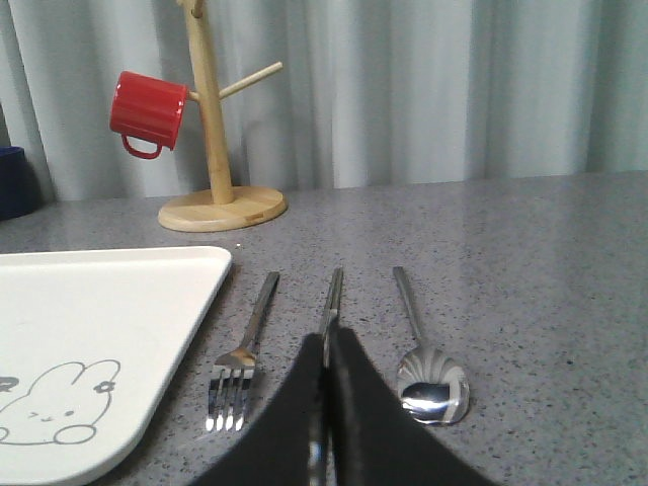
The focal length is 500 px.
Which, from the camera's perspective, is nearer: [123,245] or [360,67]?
[123,245]

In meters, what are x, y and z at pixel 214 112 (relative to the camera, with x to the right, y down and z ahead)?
(-0.117, -0.130, 0.549)

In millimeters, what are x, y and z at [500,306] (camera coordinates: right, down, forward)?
(126, 52, 350)

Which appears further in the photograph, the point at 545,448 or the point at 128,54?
the point at 128,54

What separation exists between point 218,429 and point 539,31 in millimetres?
584

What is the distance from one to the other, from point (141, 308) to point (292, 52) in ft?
1.275

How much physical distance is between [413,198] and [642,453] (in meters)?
0.405

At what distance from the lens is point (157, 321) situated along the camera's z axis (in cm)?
35.5

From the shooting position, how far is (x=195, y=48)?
1.721 ft

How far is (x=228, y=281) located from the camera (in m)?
0.413

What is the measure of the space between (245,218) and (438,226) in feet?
0.671

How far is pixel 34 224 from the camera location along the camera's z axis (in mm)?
592

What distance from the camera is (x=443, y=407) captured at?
25.0 centimetres

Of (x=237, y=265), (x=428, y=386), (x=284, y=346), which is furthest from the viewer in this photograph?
(x=237, y=265)

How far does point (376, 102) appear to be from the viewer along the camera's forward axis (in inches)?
25.20

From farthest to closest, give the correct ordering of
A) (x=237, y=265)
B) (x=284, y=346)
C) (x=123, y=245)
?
(x=123, y=245) → (x=237, y=265) → (x=284, y=346)

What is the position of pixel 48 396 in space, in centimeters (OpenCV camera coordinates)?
(-15.3, 9.2, 28.2)

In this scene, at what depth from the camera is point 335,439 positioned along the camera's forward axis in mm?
93

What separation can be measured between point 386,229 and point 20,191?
1.512 feet

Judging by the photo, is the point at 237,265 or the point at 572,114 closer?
the point at 237,265

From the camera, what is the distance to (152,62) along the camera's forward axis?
623 millimetres

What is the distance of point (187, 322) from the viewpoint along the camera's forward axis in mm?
352

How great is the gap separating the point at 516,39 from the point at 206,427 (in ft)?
1.892
